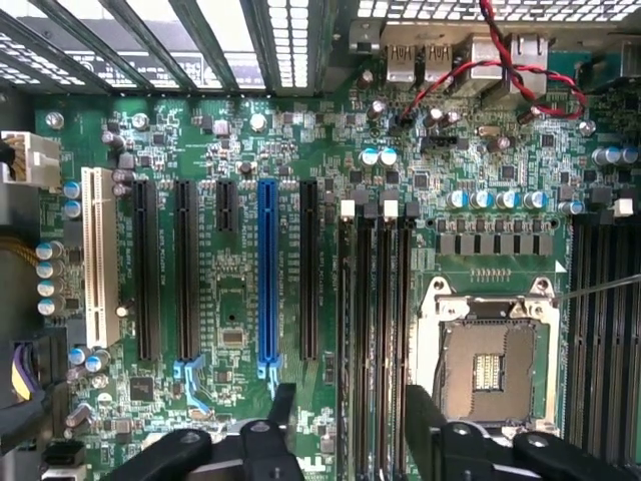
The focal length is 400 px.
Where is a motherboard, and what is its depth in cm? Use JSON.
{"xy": [241, 246], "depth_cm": 20.3}
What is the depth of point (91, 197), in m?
0.183
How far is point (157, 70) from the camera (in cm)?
17.0
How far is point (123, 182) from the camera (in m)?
0.191
